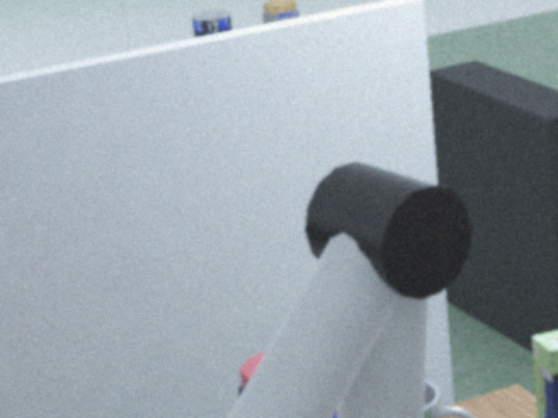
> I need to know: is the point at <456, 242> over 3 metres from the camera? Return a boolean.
False
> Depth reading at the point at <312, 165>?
1.93 metres
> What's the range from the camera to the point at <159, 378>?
1.92 metres
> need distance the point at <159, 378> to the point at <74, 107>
0.30 metres
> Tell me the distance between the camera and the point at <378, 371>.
1.18 metres
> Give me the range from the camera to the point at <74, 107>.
1.81 metres
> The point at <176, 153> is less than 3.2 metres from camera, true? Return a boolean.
True
